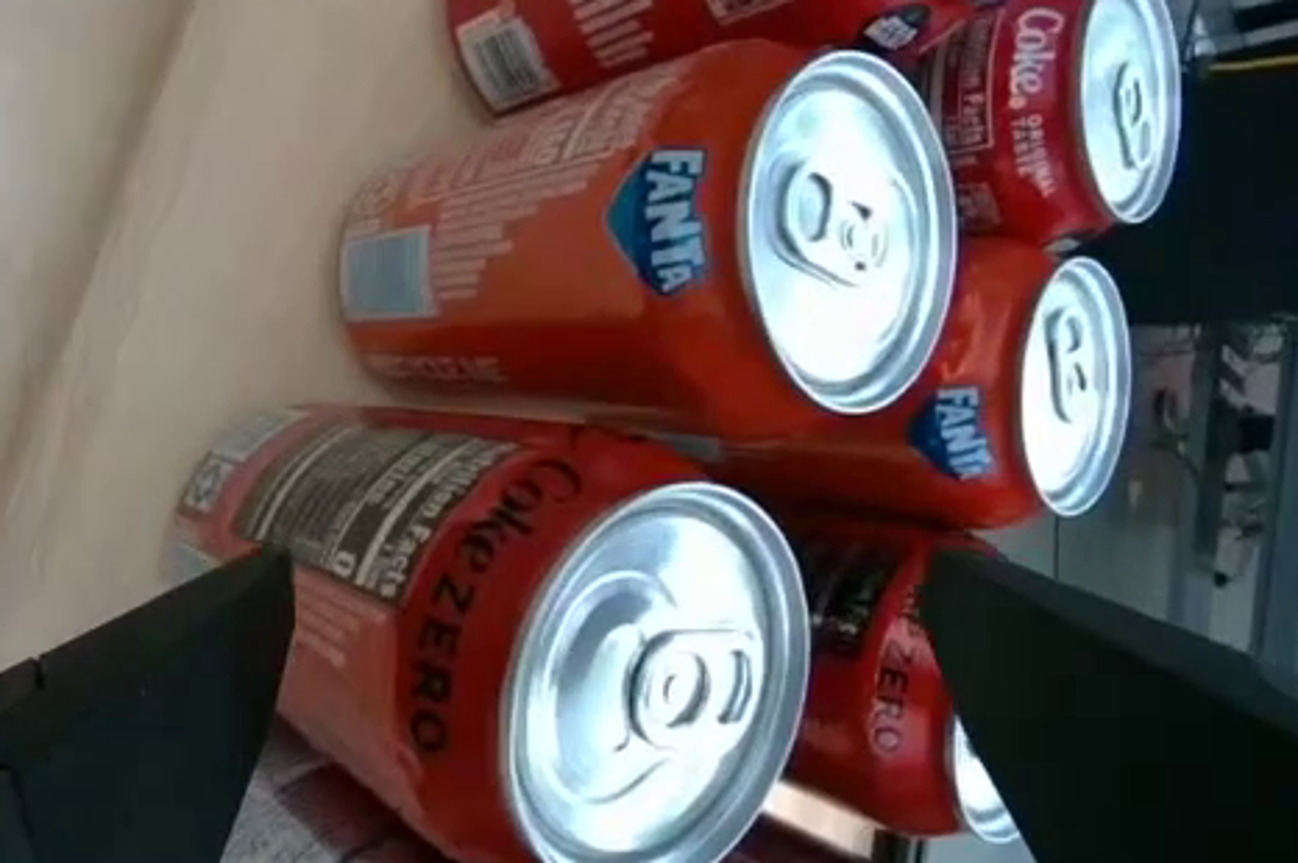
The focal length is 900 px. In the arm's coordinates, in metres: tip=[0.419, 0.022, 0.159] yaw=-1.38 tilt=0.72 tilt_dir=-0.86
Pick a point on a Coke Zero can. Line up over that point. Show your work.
Coke Zero can: pixel (555, 647)
Where the gripper would land: (616, 576)
Offset right in the picture ≈ -0.009 m
Offset up in the picture ≈ -0.008 m
Picture right, in the arm's axes = (cos(yaw), sin(yaw)) = (cos(-1.38), sin(-1.38)) = (0.190, -0.982)
Picture up, in the arm's axes = (-sin(yaw), cos(yaw)) = (0.982, 0.190)
Move = offset right × picture right + offset up × picture up = -0.009 × (0.190, -0.982) + (-0.008) × (0.982, 0.190) = (-0.010, 0.007) m
Target = tip + move = (0.419, 0.022) + (-0.010, 0.007) = (0.409, 0.029) m
Length of the move = √((-0.010)² + 0.007²) = 0.012 m
Lined up already (within 0.02 m)? 0.012 < 0.02, so yes
